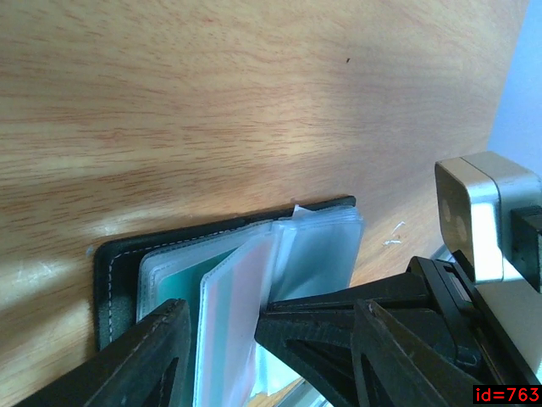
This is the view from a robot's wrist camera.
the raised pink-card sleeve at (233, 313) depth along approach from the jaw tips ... 2.4 cm.
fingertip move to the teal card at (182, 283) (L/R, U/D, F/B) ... 2.9 cm left, 0.1 cm up and 1.3 cm forward.
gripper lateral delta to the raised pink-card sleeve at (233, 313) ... 1.4 cm left.
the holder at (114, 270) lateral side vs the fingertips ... Left.
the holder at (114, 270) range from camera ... 9.7 cm.
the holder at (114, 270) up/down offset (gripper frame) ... 1.1 cm up.
